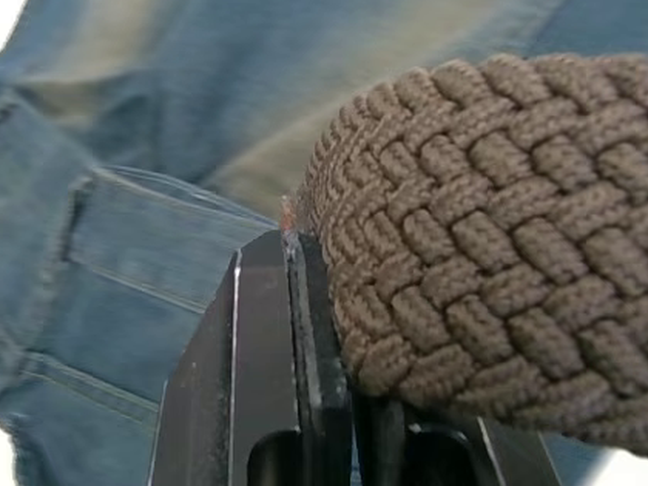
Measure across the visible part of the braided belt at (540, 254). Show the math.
Actual size ≈ 3.6 cm
Edges: (540, 57), (540, 429)
Size in the image = 429 − 57 = 372 px
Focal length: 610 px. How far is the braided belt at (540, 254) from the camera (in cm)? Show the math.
Distance from the camera = focal length × actual size ÷ size in the image = 610 × 3.6 ÷ 372 = 5.9 cm
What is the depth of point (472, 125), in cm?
6.1
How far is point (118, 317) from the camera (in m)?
0.282
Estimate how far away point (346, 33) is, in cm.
30.0
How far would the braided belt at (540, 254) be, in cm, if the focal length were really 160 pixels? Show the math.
Distance from the camera = focal length × actual size ÷ size in the image = 160 × 3.6 ÷ 372 = 1.5 cm
